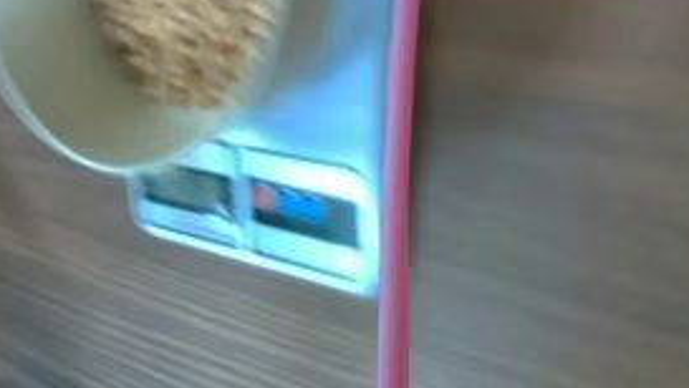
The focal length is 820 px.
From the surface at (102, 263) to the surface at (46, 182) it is 63 mm.
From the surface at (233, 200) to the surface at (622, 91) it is 190 mm.
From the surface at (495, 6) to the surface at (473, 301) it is 127 mm.
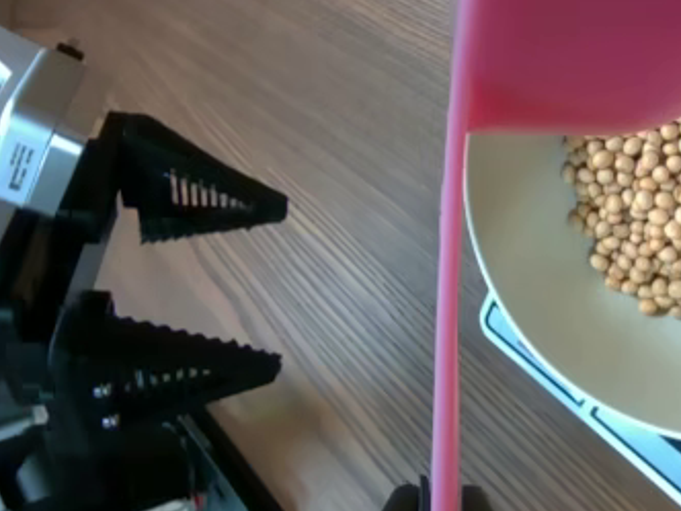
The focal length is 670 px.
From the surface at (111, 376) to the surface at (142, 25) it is 451 mm.
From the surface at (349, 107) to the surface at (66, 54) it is 219 mm.
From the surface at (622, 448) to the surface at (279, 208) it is 199 mm.
